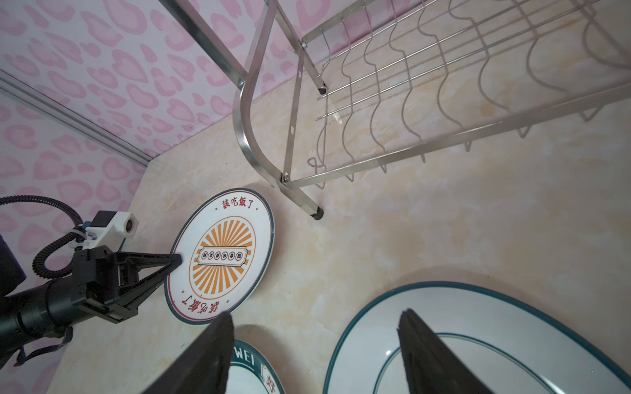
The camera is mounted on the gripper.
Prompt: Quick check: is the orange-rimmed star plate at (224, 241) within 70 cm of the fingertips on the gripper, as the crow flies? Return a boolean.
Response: True

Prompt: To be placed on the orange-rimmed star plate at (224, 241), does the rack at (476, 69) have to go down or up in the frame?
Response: Down.

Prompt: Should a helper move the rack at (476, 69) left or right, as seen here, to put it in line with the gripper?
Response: Left.

